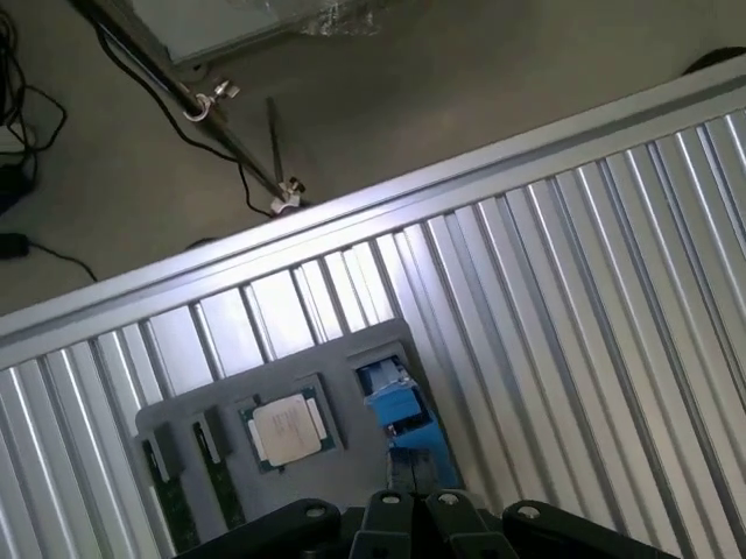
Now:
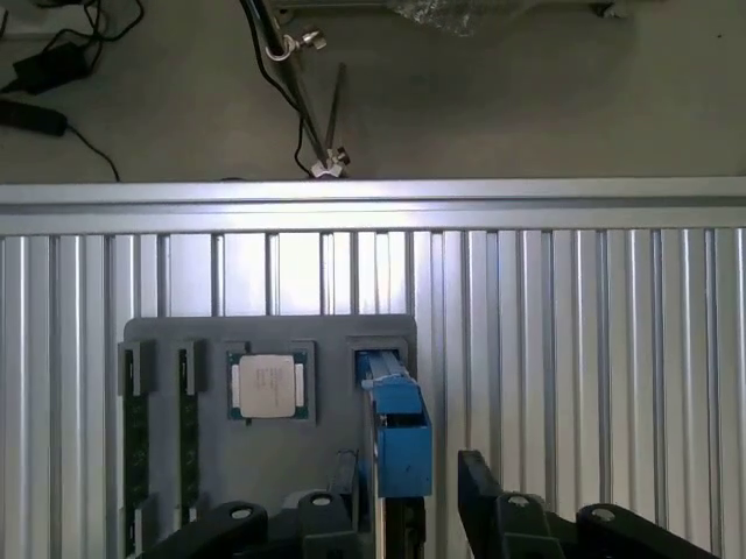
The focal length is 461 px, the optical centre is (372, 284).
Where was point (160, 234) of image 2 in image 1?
[140, 321]
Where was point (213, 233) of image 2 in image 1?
[190, 303]
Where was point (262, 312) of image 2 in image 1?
[260, 362]
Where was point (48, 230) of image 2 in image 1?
[33, 353]
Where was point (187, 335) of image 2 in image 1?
[195, 408]
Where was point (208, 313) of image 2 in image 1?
[209, 380]
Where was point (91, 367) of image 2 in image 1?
[117, 468]
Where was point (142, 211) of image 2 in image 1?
[116, 305]
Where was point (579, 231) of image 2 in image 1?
[530, 185]
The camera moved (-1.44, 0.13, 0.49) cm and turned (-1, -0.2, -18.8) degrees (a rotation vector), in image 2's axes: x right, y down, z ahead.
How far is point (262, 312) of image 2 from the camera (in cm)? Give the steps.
Same point in image 1: (260, 362)
Lens distortion: small
With the camera's turn undone = (260, 362) rotated by (1, 0.2, 18.8) degrees = (244, 314)
Disparity in x = 244 - 262 = -18 px
Pixels from centre = 244 - 372 = -128 px
Depth = (focal length * move right - pixels from centre * move ahead) / disparity = (461 * (-1.44) - (-128) * 0.49) / (-18) = (-663.84 - (-62.72)) / (-18) = -601.12 / (-18) = 33.4 cm
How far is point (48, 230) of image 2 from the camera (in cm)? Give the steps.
Same point in image 1: (33, 353)
Lens distortion: small
With the camera's turn undone = (33, 353) rotated by (1, 0.2, 18.8) degrees = (33, 233)
Disparity in x = 33 - 48 = -15 px
Pixels from centre = 33 - 372 = -339 px
Depth = (focal length * move right - pixels from centre * move ahead) / disparity = (461 * (-1.44) - (-339) * 0.49) / (-15) = (-663.84 - (-166.11)) / (-15) = -497.73 / (-15) = 33.2 cm
